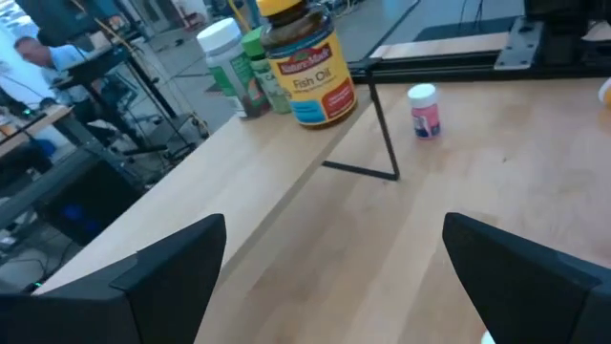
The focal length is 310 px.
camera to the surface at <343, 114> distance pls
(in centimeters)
approximately 32.1 cm
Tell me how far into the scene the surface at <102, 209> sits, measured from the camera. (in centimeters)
approximately 210.2 cm
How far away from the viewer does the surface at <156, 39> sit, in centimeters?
approximately 489.2 cm
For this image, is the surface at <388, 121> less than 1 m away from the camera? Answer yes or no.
yes
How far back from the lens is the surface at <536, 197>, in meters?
approximately 0.343 m
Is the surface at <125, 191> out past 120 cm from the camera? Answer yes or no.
yes
